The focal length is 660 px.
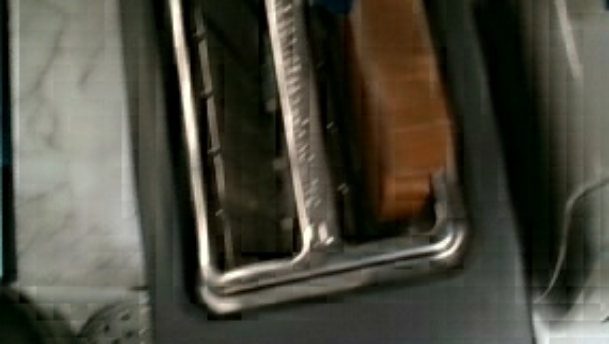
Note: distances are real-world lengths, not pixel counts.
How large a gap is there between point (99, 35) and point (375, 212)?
0.318 meters

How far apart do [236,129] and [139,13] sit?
7.0cm

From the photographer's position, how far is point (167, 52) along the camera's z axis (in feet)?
0.858

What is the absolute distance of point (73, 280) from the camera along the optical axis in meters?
0.447

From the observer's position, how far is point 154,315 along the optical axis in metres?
0.242

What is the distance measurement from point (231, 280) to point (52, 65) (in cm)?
31.1

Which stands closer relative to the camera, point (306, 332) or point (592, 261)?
point (592, 261)

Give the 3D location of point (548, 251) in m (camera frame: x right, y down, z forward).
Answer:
(0.093, 0.030, 0.247)

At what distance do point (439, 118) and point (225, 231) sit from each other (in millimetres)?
99

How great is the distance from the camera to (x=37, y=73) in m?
0.488

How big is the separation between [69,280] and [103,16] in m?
0.189

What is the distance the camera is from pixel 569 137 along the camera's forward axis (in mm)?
200

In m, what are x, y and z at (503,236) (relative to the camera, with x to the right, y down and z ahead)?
(0.067, 0.022, 0.218)

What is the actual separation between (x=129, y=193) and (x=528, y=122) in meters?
0.299

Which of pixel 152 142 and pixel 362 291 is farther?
pixel 152 142

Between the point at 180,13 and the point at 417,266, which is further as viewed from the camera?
the point at 180,13

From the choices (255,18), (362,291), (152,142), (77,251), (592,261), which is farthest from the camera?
(77,251)

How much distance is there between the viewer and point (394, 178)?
220mm

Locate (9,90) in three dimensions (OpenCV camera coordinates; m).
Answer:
(-0.214, -0.059, 0.497)

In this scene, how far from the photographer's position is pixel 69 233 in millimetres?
455

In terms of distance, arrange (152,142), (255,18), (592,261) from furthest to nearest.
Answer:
(255,18) → (152,142) → (592,261)

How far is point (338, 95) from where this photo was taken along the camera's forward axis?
260 millimetres

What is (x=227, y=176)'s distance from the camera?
0.281 metres
